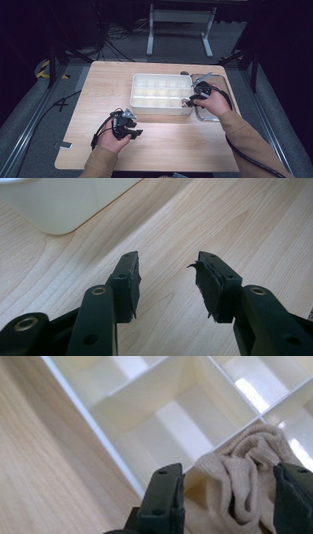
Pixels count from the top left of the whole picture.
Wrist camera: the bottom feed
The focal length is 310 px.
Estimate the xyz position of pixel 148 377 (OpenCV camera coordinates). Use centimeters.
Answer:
(-0.4, -3.8, 18.2)

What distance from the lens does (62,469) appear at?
0.703 ft

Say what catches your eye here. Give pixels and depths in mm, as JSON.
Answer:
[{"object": "crumpled beige cloth", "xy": [240, 500], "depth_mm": 138}]

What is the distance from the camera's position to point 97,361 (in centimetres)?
23.1

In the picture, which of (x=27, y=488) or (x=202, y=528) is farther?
(x=27, y=488)

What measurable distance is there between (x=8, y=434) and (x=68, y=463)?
0.163 ft

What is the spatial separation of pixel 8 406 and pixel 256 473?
181 mm

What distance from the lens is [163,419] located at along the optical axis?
0.690ft

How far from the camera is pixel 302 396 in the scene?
0.18 m

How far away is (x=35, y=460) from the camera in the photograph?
220mm

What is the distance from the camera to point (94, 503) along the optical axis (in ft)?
0.67

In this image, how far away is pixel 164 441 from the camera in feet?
0.67

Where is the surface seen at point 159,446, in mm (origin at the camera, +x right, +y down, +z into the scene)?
(3, 1, 205)

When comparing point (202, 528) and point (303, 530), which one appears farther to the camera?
point (202, 528)

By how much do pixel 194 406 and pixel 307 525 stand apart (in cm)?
14.7

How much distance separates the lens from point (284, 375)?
0.20 meters

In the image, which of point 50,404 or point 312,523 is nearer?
point 312,523

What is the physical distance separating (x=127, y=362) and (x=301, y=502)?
0.585ft
